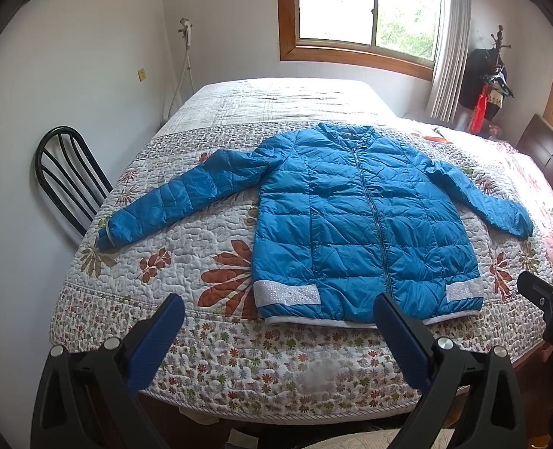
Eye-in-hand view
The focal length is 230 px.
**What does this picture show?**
A blue puffer jacket is spread out with its sleeves open on a floral quilted cover in a room with a window, with black gripper parts at the edge of the view.

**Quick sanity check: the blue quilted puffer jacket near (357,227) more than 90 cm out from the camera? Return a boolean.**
False

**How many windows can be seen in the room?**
There is one window.

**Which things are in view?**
In view are a jacket, a floral quilted cover, a window, a curtain, a black slatted chair back, and black and blue gripper parts.

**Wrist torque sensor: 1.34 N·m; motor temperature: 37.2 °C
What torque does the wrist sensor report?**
The wrist torque sensor reports 1.34 N·m.

